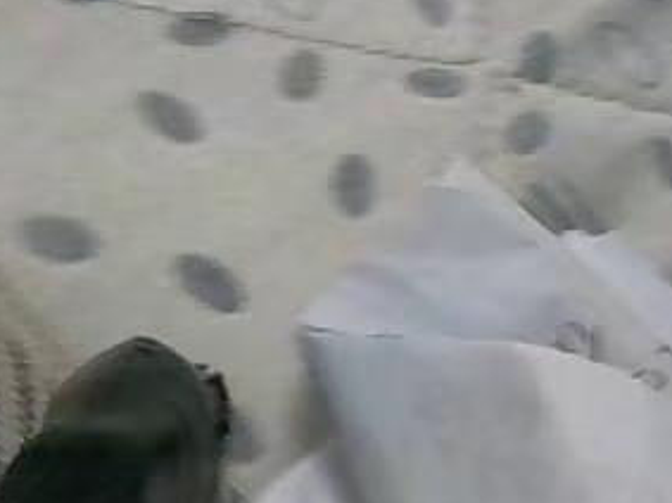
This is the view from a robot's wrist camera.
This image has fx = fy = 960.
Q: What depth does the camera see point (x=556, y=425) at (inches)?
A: 3.1 inches
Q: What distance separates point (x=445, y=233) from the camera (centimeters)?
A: 10.9 centimeters
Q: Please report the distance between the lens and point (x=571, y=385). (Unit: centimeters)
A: 8.5 centimeters
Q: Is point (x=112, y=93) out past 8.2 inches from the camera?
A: No
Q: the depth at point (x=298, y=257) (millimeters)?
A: 108 millimeters
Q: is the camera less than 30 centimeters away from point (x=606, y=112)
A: Yes
